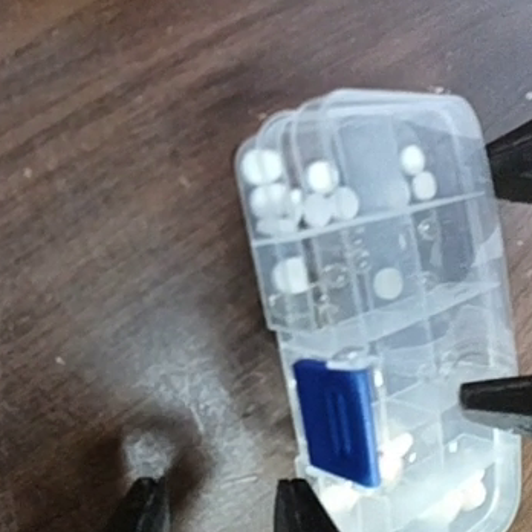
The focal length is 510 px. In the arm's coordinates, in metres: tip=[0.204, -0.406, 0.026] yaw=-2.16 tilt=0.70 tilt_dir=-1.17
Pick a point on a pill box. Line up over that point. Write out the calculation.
Pill box: pixel (398, 288)
Going straight down, the gripper lands at: (193, 479)
Offset right in the image ≈ 0.041 m
Offset up in the image ≈ 0.043 m
Image right, in the arm's axes = (cos(yaw), sin(yaw)) = (cos(-2.16), sin(-2.16)) = (-0.556, -0.831)
Image up, in the arm's axes = (-sin(yaw), cos(yaw)) = (0.831, -0.556)
Move = offset right * image right + offset up * image up = 0.041 * (-0.556, -0.831) + 0.043 * (0.831, -0.556) = (0.013, -0.058) m
New position = tip + move = (0.204, -0.406) + (0.013, -0.058) = (0.217, -0.464) m
Distance to move = sqrt(0.013^2 + (-0.058)^2) = 0.059 m
Lined up before moving (within 0.02 m)? 0.059 >= 0.02, so no
